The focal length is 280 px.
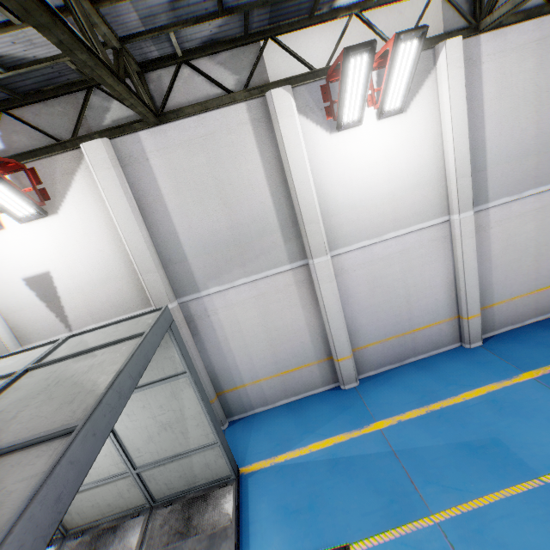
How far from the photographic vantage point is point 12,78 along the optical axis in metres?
5.00

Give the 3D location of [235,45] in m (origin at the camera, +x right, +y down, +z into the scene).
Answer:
(-0.83, -4.79, 5.75)

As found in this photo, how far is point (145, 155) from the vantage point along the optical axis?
20.1 feet

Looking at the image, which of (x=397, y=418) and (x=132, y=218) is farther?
(x=397, y=418)

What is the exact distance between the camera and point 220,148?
6262mm

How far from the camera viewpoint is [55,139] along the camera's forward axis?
19.2ft

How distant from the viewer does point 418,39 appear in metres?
5.19

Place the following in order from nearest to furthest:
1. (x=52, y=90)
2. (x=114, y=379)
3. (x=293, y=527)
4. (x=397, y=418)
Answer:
1. (x=114, y=379)
2. (x=293, y=527)
3. (x=52, y=90)
4. (x=397, y=418)

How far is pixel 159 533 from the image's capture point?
5637mm

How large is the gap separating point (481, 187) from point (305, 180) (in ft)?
15.8

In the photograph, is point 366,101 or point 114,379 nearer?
point 114,379

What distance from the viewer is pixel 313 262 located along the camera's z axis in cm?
701

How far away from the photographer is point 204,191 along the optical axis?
646 centimetres

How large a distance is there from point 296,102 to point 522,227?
23.4 feet

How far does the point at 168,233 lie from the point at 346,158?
4.66 meters

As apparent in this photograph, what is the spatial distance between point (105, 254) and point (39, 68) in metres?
3.62

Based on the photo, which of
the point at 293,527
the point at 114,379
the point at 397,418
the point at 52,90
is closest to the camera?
the point at 114,379

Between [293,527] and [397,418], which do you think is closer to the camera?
[293,527]

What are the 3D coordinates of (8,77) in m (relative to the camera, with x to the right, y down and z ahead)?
(-4.79, -3.54, 4.94)

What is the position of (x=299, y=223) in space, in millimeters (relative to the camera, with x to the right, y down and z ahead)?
(605, -1263, 6793)

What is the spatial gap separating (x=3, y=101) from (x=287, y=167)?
593cm

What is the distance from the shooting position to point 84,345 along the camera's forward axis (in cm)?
463

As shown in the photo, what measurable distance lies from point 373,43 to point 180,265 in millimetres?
6022
